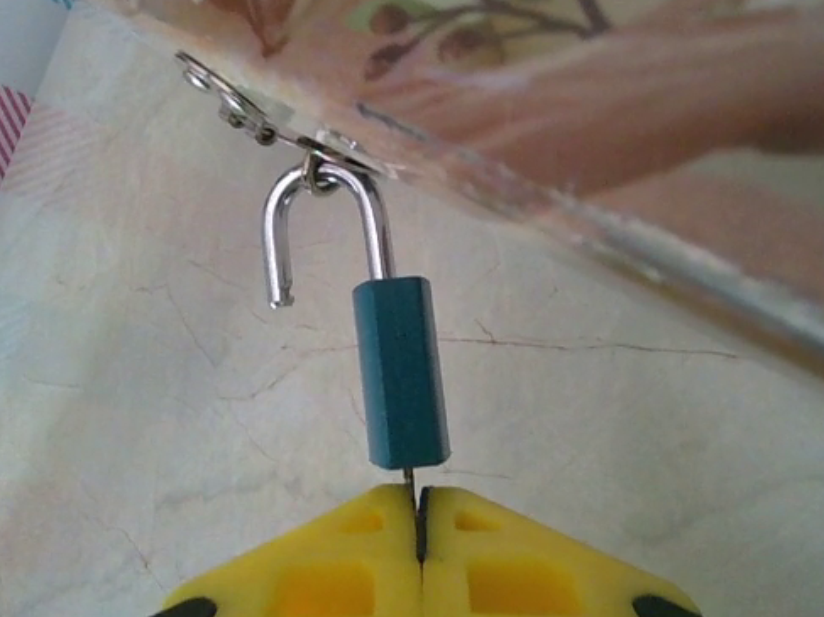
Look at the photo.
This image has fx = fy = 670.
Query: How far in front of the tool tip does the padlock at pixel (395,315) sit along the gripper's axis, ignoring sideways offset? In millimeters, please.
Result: 9 millimeters more.
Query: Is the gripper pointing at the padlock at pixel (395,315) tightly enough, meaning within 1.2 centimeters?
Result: no
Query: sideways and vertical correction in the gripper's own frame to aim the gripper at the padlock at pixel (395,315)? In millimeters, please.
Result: It's 4 millimeters to the left and 28 millimeters up.
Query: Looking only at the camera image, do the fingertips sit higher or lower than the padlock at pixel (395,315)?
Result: The fingertips are lower in the camera image.
